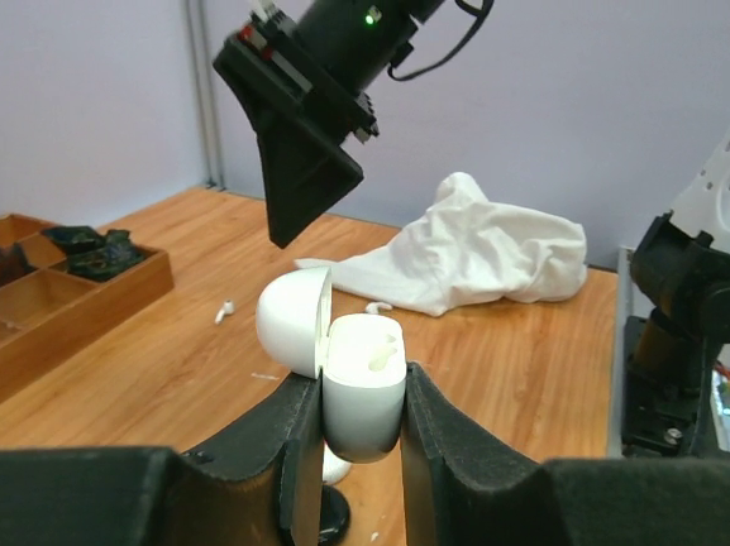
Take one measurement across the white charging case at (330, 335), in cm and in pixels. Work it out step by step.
Physical span ≈ 4.9 cm
Edge pixels: (289, 273), (398, 436)
Span in pixels = √((398 - 289)² + (436 - 273)²) = 196 px
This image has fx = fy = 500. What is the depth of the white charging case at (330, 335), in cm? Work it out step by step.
Depth = focal length · physical span / span in pixels = 500 · 4.9 / 196 = 12.5 cm
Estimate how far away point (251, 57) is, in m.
0.254
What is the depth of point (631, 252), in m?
0.714
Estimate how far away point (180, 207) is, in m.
0.804
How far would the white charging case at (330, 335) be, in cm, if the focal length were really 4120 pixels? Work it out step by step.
Depth = focal length · physical span / span in pixels = 4120 · 4.9 / 196 = 103.0 cm
